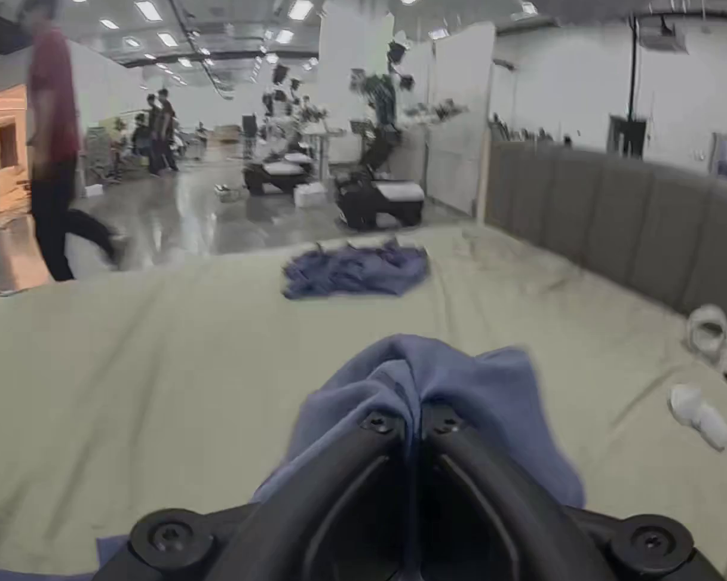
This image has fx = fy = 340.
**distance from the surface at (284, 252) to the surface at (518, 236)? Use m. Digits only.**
0.772

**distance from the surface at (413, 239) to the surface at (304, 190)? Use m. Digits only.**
2.566

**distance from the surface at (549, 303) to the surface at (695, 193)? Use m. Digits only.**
0.447

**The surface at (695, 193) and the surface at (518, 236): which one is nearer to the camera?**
surface at (695, 193)

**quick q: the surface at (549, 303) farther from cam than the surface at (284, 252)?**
No

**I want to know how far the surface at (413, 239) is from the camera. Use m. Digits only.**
1.069

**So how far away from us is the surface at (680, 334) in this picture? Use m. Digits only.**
0.509

